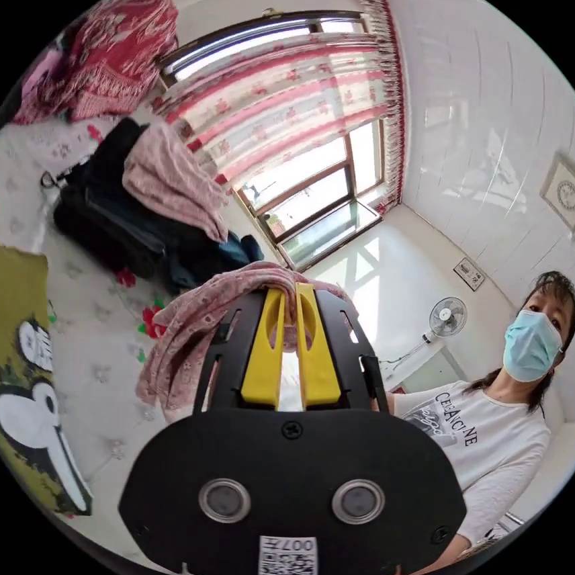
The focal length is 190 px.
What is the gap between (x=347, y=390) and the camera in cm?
6.3

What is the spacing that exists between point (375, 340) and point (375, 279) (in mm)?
909

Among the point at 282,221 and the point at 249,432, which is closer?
the point at 249,432

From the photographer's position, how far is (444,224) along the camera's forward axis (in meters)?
2.302

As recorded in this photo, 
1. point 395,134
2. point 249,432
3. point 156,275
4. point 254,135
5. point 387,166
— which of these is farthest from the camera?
point 387,166

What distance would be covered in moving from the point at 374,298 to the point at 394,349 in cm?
79.1

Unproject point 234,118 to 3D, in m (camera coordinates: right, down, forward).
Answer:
(-0.454, -1.371, 1.146)

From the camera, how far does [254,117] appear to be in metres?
1.197

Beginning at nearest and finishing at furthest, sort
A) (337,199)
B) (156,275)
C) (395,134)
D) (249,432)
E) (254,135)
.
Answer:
1. (249,432)
2. (156,275)
3. (254,135)
4. (395,134)
5. (337,199)

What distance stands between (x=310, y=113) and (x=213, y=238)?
1.687 metres

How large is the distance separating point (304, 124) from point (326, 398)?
209.5 cm

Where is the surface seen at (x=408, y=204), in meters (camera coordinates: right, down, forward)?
(2.189, -1.504, 2.812)

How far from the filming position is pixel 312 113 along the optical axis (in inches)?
52.06

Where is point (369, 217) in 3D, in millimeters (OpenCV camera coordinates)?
(1317, -1128, 2778)

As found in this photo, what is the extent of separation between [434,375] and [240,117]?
3.619m

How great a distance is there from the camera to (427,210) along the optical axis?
8.125ft

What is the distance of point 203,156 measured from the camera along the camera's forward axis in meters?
1.328

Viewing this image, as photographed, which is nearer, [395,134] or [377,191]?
[395,134]

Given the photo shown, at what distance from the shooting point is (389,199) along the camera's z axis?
2.795 m

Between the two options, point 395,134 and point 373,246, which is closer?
point 395,134

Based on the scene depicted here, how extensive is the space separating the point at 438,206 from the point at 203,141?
126.09 inches

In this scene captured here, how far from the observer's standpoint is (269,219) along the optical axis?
2.659m

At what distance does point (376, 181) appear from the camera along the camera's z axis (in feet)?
8.846
